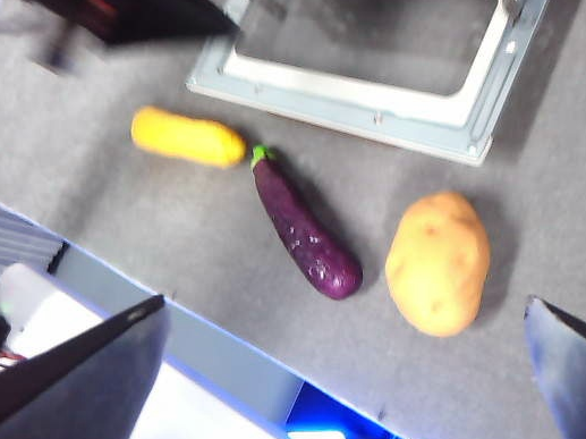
Query: In the picture, would the purple eggplant be moved right or left to get to the potato?
[A] right [B] left
Result: A
Query: Based on the image, is the potato less than 1.6 in across?
[A] Yes [B] No
Result: B
